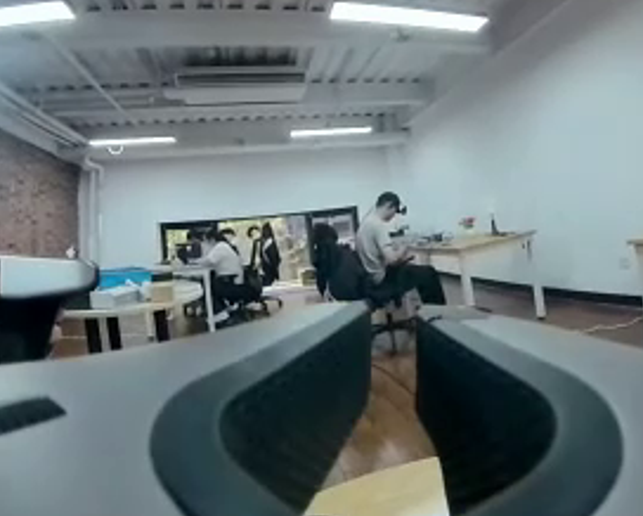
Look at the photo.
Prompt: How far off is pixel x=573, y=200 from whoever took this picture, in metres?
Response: 2.612 metres

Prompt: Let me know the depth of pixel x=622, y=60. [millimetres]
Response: 1705 millimetres

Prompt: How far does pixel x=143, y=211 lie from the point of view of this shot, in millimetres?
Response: 5032 millimetres

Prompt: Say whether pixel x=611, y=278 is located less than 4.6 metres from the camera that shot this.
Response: yes

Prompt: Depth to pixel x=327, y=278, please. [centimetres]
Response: 287.7 centimetres

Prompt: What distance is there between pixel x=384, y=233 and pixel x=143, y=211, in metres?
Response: 3.740 metres

